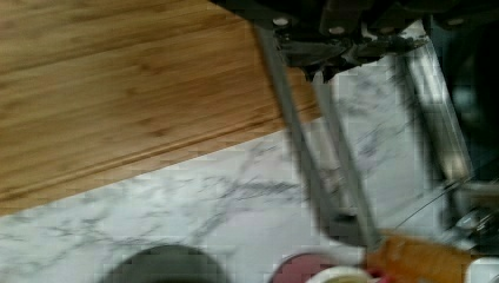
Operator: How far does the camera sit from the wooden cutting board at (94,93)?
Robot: 37.8 centimeters
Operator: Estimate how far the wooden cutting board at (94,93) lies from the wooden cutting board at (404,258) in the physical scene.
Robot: 37.0 centimeters
